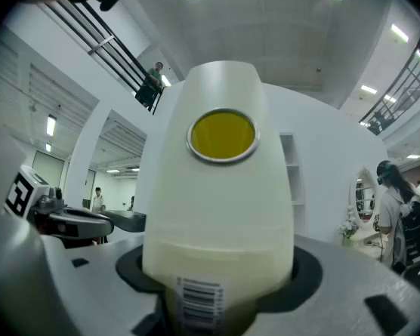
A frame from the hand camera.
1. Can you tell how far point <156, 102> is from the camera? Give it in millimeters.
2304 millimeters
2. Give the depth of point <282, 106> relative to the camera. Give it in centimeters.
128 centimeters
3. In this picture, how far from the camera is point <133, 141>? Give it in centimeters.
229 centimeters
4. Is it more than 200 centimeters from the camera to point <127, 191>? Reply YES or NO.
YES
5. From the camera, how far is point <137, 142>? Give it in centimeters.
232 centimeters
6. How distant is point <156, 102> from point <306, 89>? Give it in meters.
5.21 meters
